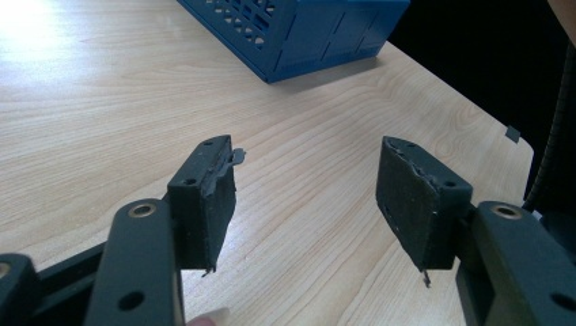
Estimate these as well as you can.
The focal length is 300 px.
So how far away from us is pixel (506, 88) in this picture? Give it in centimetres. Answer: 59.9cm
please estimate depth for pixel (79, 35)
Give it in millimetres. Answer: 259mm
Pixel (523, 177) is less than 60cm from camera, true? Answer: yes
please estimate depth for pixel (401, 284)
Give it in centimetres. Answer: 20.7cm
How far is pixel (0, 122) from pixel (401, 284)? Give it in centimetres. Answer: 28.2cm
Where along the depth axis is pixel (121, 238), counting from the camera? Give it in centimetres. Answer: 6.5cm
